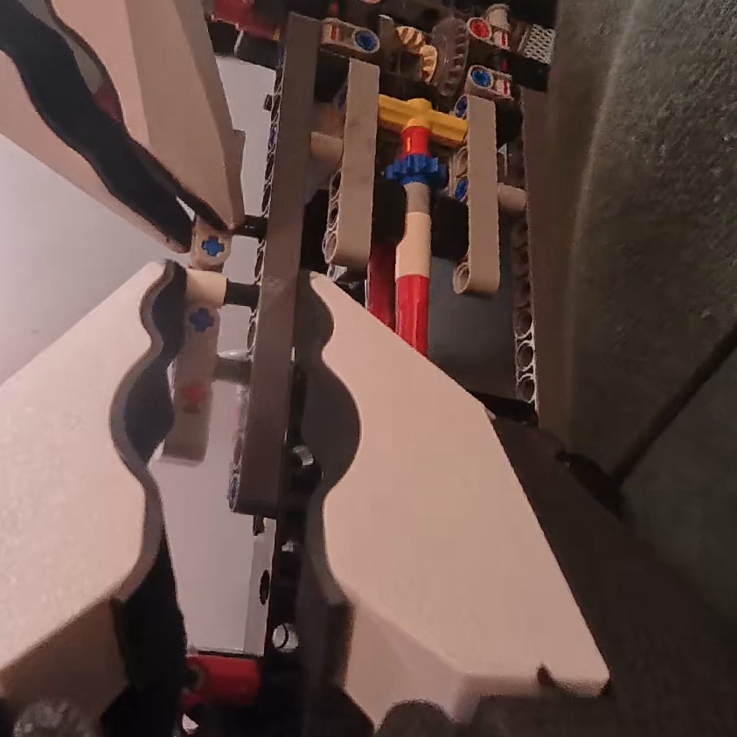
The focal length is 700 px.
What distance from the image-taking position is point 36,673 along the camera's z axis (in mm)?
60

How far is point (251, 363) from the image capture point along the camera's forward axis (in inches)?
5.54

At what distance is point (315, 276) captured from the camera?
0.419ft

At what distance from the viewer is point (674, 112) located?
10.0cm

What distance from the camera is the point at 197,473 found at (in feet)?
0.631
